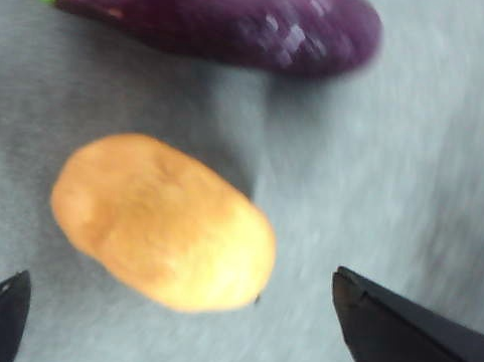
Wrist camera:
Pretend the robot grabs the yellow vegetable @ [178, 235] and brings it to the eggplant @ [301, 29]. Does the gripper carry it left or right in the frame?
right

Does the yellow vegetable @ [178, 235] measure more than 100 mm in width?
no

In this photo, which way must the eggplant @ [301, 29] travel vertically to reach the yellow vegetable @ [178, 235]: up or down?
down

